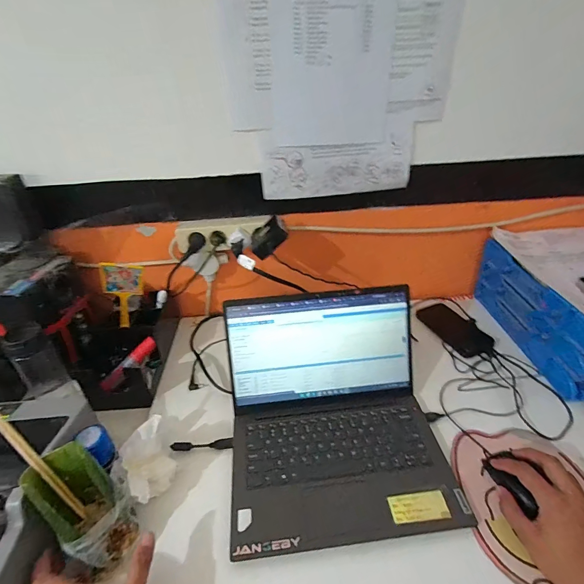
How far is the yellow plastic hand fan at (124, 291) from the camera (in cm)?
61.8
